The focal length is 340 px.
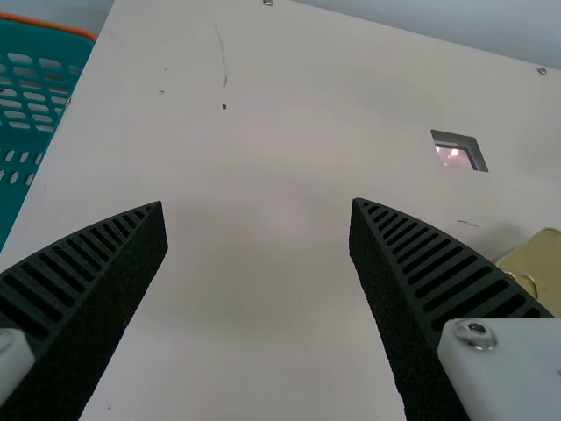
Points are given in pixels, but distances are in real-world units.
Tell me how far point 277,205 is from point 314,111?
0.127 metres

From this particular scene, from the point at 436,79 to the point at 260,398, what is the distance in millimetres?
437

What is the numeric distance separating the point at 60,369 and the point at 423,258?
9.4cm

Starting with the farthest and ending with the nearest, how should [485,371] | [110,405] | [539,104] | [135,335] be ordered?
[539,104], [135,335], [110,405], [485,371]

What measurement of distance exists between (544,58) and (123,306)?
74.6 centimetres

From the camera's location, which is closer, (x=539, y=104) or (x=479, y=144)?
(x=479, y=144)

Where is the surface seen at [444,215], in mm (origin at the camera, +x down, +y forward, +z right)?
(10, 336, 162)

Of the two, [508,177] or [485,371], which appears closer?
[485,371]

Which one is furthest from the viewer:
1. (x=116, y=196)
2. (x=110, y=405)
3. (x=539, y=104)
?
(x=539, y=104)

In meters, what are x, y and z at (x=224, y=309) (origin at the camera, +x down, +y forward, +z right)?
(0.072, 0.238, -0.039)

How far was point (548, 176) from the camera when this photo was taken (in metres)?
0.411

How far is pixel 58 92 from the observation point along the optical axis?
444 mm

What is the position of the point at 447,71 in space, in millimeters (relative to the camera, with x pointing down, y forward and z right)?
(-186, 472, 232)

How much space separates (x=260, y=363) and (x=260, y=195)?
13.2 centimetres

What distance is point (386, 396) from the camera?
23.6cm

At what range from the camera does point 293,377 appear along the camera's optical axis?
22.7cm

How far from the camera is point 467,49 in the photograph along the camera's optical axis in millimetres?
519

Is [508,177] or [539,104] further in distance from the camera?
[539,104]

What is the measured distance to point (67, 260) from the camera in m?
0.095

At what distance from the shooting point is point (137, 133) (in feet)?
0.953

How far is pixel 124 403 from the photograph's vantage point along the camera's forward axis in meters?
0.196

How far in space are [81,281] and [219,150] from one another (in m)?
0.228

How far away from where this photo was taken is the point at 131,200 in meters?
0.259
